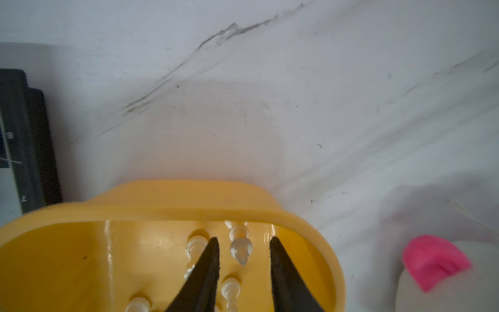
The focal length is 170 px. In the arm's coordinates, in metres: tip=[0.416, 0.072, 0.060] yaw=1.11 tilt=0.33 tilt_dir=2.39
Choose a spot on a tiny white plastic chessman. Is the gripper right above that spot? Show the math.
Tiny white plastic chessman: at (231, 287)
Where the gripper would land: (240, 241)
Offset right in the picture ≈ -0.005 m
Offset up in the picture ≈ -0.063 m
Picture right, in the arm's axes = (cos(yaw), sin(yaw)) = (cos(1.11), sin(1.11)) = (0.445, 0.896)
Picture up, in the arm's axes = (-sin(yaw), cos(yaw)) = (-0.896, 0.445)
Move = offset right × picture right + offset up × picture up = -0.005 × (0.445, 0.896) + (-0.063) × (-0.896, 0.445) = (0.054, -0.033) m
Goal = tip + move = (0.416, 0.072) + (0.054, -0.033) = (0.470, 0.039) m
Distance to move = √(0.054² + (-0.033)²) = 0.063 m
Lined up (within 0.02 m)? 0.063 ≥ 0.02, so no
